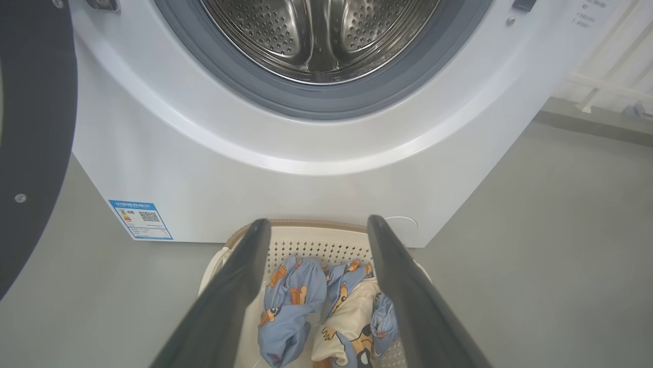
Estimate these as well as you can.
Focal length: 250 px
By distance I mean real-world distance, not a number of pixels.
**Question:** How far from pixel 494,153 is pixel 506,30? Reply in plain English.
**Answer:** Measured in 3D, the distance from pixel 506,30 to pixel 494,153 is 168mm.

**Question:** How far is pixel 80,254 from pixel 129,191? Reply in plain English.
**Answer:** The estimated distance from pixel 129,191 to pixel 80,254 is 214mm.

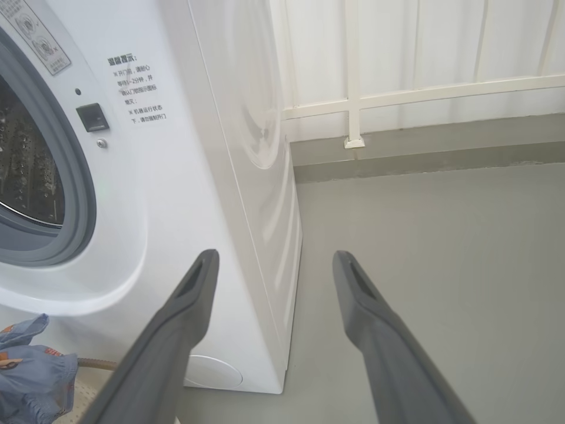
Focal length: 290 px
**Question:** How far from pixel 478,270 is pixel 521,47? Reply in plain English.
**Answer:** Measured in 3D, the distance from pixel 521,47 to pixel 478,270 is 808mm.

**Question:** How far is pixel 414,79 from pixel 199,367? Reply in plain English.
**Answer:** The estimated distance from pixel 199,367 to pixel 414,79 is 1125mm.

